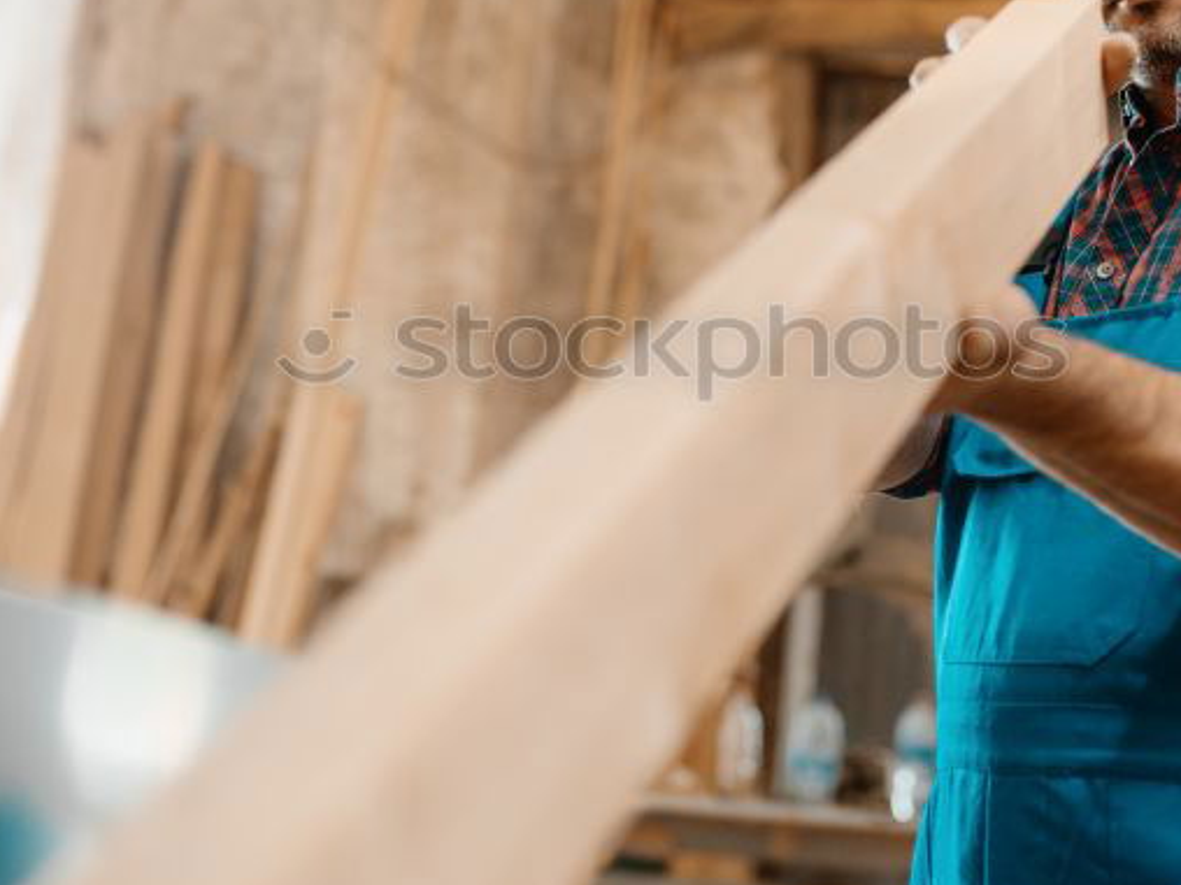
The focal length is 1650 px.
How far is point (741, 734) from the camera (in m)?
4.305
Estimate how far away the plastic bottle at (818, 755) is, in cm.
429.7
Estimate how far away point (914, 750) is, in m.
4.262
